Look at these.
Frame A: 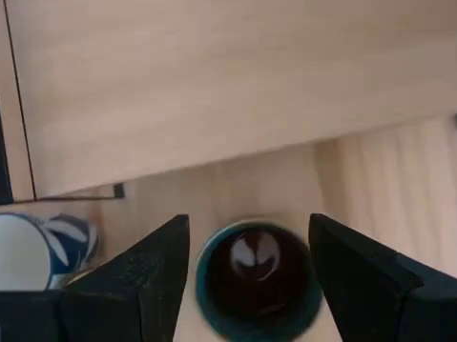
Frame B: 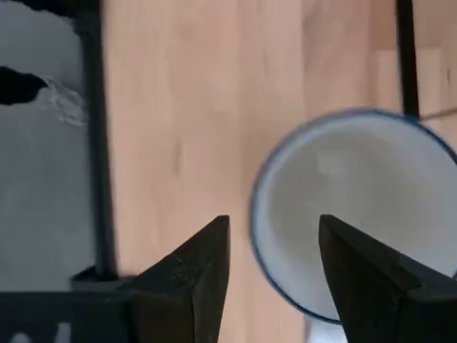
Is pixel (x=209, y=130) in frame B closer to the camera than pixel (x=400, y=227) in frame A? yes
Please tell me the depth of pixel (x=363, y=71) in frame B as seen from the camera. 20.7 centimeters
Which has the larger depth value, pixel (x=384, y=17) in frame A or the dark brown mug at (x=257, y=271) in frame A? the dark brown mug at (x=257, y=271) in frame A
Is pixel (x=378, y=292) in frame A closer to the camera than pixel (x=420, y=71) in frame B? yes
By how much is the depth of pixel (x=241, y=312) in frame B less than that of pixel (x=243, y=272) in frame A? 9.3 centimeters
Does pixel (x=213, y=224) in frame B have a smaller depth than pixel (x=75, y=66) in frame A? yes
